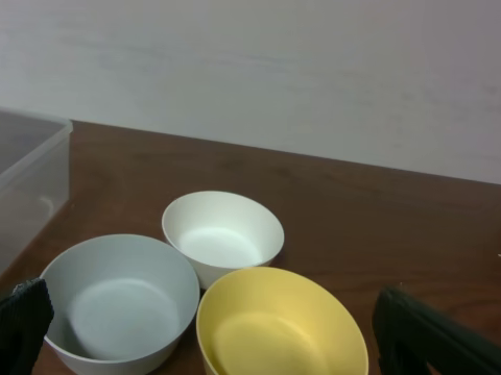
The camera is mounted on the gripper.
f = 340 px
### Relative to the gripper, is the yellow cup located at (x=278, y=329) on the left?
no

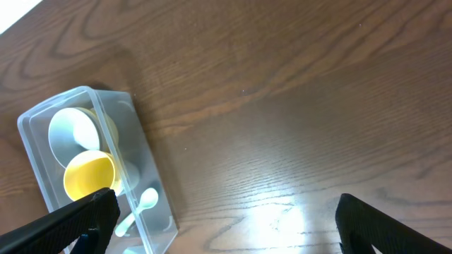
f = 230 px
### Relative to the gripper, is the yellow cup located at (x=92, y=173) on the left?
yes

